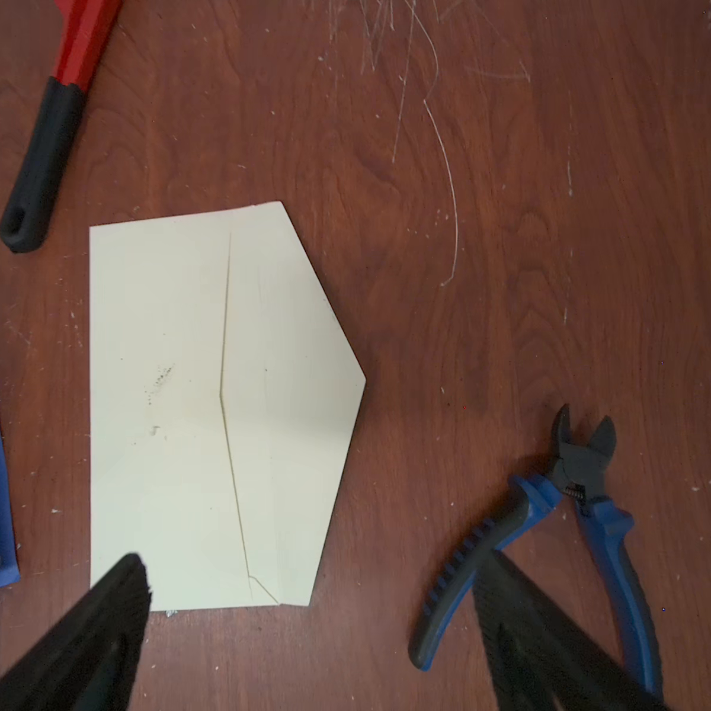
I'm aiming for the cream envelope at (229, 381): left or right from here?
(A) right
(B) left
(B)
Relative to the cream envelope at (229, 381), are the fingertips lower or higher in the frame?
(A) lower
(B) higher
(A)
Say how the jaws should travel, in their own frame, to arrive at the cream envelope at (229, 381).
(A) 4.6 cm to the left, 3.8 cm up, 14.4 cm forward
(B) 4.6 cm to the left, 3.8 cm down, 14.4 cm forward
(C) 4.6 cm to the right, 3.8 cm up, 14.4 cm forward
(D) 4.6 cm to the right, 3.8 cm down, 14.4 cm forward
(B)
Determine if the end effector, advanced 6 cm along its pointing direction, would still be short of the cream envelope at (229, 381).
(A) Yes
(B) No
(A)
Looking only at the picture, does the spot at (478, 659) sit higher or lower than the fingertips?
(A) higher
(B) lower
(B)
